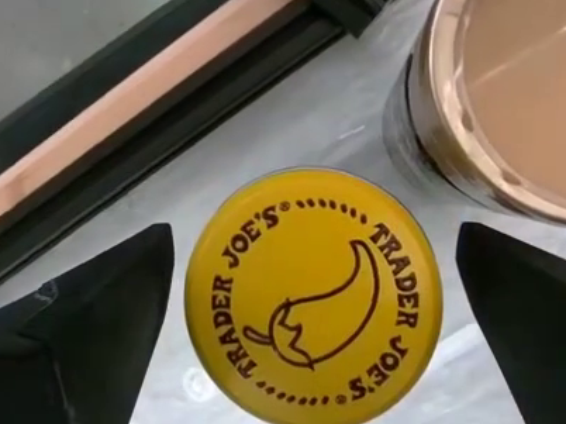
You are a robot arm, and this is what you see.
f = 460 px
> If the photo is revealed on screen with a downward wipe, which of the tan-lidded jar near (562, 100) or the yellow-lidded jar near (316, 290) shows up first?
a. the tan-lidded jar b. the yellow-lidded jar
a
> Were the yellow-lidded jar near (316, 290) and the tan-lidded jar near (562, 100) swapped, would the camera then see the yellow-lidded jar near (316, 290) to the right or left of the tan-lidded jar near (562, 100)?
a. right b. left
a
